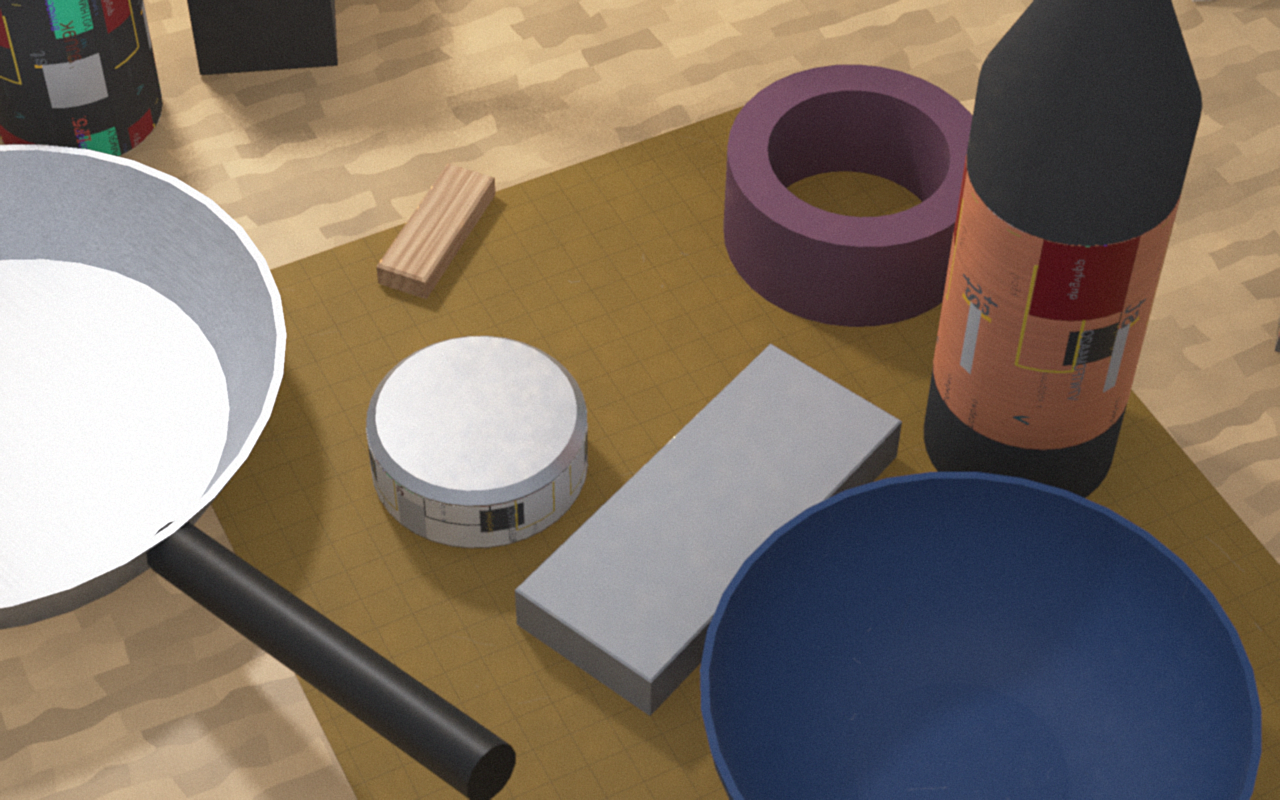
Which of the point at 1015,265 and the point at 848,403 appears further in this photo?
the point at 848,403

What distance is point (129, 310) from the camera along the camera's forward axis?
0.984m

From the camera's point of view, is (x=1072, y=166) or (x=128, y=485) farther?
(x=128, y=485)

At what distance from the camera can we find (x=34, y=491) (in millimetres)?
922

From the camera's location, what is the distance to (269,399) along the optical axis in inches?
35.43

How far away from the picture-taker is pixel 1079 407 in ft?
2.880

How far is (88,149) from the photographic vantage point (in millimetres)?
1032

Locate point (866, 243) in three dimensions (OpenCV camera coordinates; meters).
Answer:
(0.091, -0.063, 0.952)

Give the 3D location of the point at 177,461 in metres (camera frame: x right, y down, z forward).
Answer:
(-0.182, 0.024, 0.932)

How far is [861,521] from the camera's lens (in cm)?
86.7

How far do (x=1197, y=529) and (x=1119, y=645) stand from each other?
8.4 cm

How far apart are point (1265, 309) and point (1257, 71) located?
151 millimetres

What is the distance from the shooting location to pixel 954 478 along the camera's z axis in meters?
0.863

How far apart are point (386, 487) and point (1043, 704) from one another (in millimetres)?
259

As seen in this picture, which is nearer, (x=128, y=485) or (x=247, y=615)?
(x=247, y=615)

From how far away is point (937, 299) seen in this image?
99.2 cm

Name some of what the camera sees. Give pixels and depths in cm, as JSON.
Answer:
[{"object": "box", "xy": [700, 524], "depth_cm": 89.0}, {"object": "block", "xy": [436, 231], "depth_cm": 100.3}]

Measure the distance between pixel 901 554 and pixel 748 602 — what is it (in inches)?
2.70
